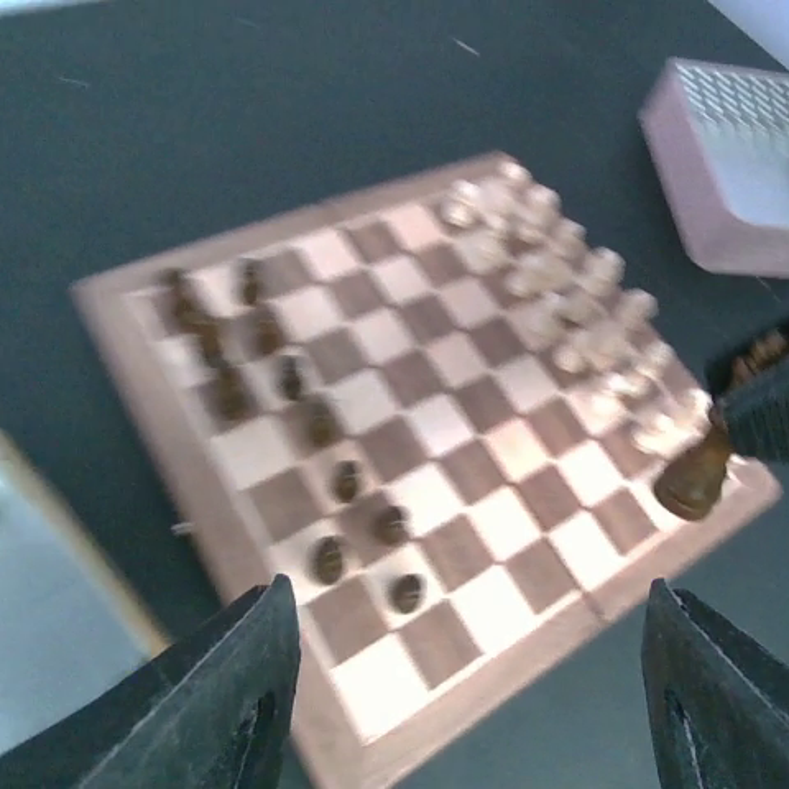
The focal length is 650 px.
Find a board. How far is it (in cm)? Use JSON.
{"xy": [541, 535], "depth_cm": 32.4}
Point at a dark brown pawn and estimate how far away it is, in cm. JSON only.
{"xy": [406, 590], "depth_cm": 29.4}
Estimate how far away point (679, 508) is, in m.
0.172
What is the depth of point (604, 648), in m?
0.329
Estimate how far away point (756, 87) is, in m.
0.543
